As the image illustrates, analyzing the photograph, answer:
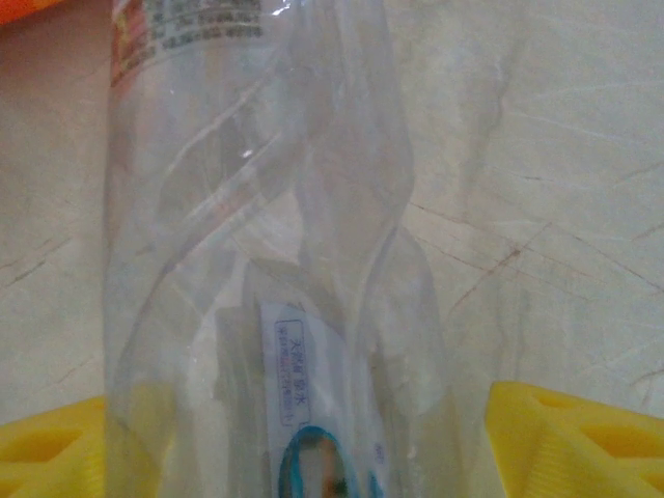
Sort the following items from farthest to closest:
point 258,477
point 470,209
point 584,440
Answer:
point 470,209
point 258,477
point 584,440

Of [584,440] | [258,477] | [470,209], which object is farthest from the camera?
[470,209]

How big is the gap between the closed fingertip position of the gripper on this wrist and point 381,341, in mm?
20

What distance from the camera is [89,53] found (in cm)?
11.5

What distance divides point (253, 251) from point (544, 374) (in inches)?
3.14

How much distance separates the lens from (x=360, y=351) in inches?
3.91

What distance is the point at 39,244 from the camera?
0.101 m

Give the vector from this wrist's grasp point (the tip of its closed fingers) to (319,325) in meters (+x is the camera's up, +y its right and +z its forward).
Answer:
(0.018, -0.002, 0.003)

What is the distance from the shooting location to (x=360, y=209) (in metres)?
0.107

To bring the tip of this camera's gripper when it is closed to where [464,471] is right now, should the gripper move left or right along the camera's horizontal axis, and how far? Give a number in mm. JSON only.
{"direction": "right", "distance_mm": 32}

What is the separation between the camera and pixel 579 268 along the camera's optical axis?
110mm

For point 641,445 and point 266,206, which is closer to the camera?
point 641,445

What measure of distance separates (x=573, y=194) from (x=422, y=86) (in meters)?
0.053

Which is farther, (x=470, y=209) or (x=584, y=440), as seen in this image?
(x=470, y=209)

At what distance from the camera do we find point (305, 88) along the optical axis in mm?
110

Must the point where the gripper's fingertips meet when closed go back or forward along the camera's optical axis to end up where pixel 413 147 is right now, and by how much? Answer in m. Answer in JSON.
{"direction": "forward", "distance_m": 0.023}

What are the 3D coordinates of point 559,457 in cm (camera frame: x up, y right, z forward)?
(-3.4, 3.9, 6.7)

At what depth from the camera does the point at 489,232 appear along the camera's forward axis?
4.37 inches

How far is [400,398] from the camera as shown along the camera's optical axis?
99 millimetres

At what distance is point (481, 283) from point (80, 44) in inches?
5.14

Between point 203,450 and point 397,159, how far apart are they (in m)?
0.088

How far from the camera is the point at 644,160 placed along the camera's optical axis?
0.120 metres

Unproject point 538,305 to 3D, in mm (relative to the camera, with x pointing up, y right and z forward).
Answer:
(-15, 56, 107)

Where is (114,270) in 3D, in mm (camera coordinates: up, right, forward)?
(-5, -53, 101)

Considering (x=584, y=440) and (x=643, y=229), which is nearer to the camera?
(x=584, y=440)

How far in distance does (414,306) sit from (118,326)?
0.073 metres

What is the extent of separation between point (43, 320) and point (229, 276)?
4.7cm
